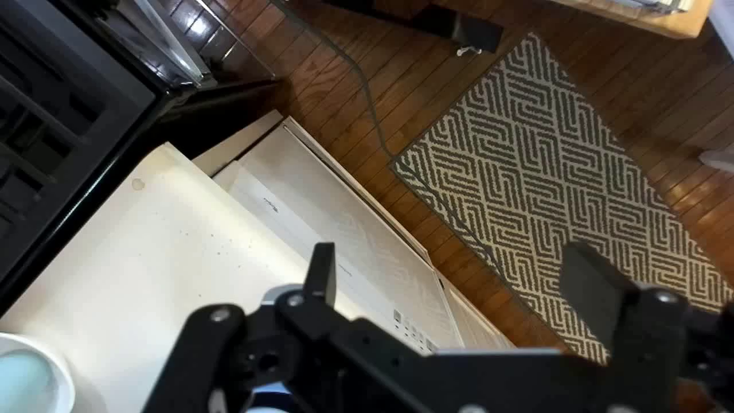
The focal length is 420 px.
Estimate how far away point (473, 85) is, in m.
1.300
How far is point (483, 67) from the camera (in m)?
1.284
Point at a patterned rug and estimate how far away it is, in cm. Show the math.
Pixel: (518, 167)
Edges: (505, 280), (634, 163)
Size in pixels = √((634 − 505)² + (280 − 163)²) = 174 px
True size ≈ 57.7 cm
Depth = focal length × true size ÷ size in pixels = 420 × 57.7 ÷ 174 = 139.3 cm
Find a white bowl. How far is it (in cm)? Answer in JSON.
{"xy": [14, 342], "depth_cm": 44.7}
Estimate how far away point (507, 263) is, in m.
1.505
